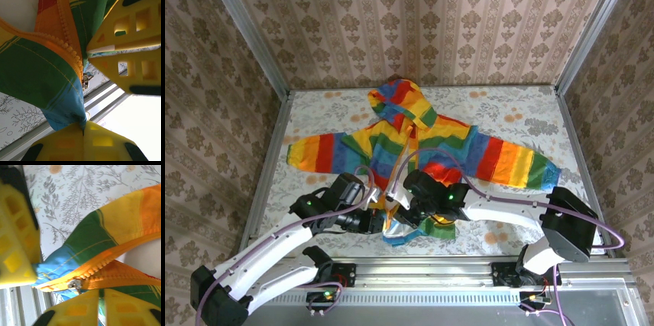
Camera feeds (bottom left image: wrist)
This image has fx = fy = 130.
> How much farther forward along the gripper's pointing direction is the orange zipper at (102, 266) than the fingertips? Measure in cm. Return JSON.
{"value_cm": 0.8}
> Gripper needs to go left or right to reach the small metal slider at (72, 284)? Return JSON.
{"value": "left"}
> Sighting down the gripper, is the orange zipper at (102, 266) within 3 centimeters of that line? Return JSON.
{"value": true}
